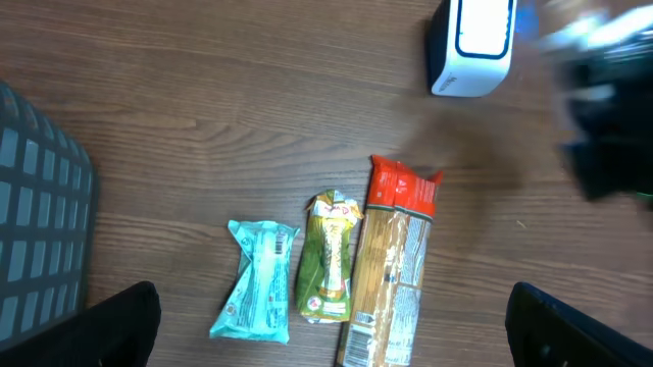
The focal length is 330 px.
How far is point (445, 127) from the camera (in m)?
0.46
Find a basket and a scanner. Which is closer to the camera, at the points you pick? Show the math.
Basket: at (42, 204), depth ≈ 25.5 cm
Scanner: at (469, 70), depth ≈ 41.2 cm
Comparison: 25.5 < 41.2
Answer: basket
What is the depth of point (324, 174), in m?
0.41
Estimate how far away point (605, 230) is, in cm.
46.9
